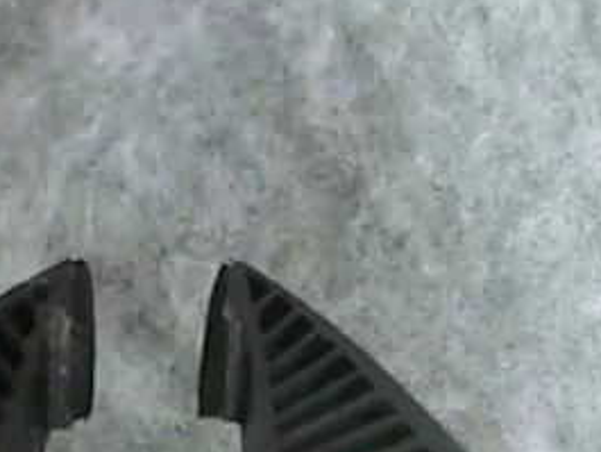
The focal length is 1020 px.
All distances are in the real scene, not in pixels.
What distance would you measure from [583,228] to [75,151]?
0.091 m

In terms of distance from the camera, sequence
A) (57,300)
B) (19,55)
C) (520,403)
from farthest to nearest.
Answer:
(520,403) > (19,55) > (57,300)

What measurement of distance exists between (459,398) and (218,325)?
6.0 centimetres

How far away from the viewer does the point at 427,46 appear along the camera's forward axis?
173 mm

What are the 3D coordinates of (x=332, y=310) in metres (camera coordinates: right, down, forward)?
(0.005, 0.013, 0.163)

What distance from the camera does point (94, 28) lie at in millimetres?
146

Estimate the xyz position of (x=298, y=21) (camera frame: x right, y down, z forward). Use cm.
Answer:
(0.0, -3.2, 16.2)

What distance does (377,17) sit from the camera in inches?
6.63

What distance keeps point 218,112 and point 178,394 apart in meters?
0.042

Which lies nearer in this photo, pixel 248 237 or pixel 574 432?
pixel 248 237

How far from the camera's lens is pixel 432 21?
173 mm

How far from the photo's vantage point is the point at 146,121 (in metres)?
0.150

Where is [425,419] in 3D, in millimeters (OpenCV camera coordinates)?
(12, 19, 106)

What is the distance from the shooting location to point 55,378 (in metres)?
0.117

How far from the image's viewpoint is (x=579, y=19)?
18.7 centimetres

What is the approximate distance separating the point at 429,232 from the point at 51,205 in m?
0.063

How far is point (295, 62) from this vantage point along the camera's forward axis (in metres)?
0.161

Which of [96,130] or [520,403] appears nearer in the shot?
[96,130]

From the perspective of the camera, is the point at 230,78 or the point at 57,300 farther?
the point at 230,78

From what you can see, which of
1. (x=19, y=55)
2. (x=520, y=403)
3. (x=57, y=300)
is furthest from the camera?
(x=520, y=403)

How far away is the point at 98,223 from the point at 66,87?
0.020 metres

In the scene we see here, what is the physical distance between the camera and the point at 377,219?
167 mm
